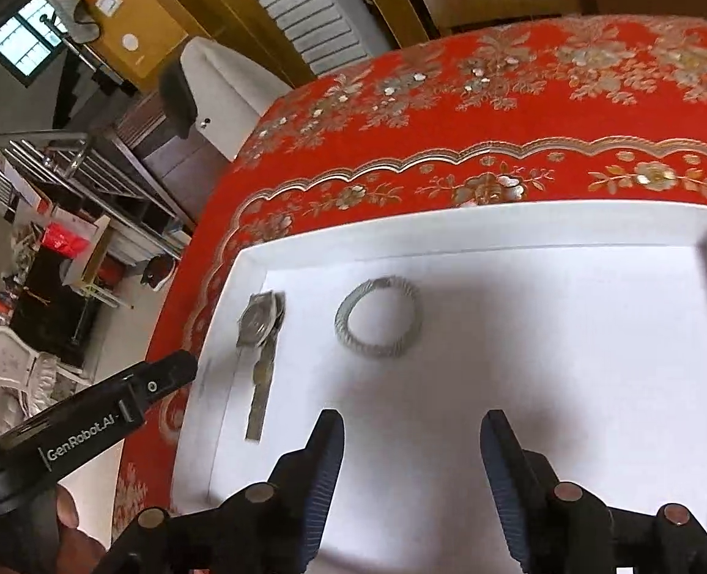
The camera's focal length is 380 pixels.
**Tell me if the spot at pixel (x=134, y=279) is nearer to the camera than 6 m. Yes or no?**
yes

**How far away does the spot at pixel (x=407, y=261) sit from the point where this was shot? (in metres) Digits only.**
0.246

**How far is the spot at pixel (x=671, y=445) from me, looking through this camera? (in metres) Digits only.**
0.115

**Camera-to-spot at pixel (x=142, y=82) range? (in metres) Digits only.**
0.964

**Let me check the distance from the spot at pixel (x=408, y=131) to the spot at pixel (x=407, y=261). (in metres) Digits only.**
0.151

